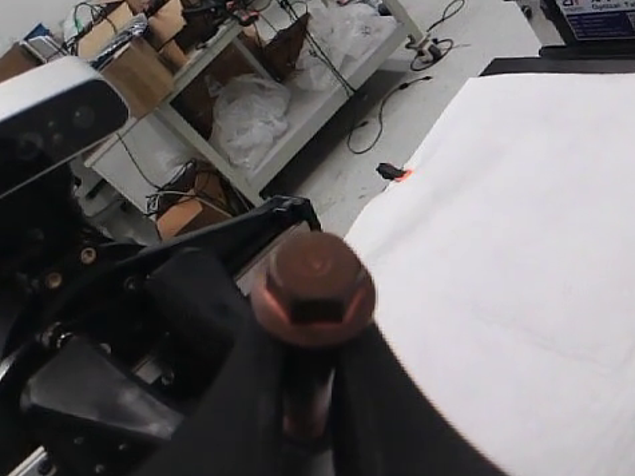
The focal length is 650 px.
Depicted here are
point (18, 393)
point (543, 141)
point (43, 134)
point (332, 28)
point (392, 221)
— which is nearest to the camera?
point (18, 393)

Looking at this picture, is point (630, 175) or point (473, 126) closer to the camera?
point (630, 175)

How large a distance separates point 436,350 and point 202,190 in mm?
2036

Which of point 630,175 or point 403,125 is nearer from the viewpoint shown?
point 630,175

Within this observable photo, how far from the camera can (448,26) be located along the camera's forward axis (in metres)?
2.707

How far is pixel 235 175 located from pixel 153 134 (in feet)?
1.652

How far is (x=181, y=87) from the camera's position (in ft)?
7.471

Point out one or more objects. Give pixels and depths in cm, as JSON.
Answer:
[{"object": "bolt", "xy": [312, 285], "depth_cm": 10.1}]

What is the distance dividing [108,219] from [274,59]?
1260 mm

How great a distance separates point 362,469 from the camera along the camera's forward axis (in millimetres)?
94

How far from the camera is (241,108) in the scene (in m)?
2.676

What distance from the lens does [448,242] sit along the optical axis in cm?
66.4

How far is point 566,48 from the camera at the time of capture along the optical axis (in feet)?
2.660

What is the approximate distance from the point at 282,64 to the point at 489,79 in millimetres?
2202

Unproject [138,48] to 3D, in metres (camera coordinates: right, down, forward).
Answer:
(-0.609, -0.642, 2.159)

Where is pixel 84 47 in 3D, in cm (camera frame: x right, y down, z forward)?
(-99.0, -80.9, 270.4)

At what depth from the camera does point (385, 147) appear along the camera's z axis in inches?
94.26

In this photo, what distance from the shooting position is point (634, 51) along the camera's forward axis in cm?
71.4
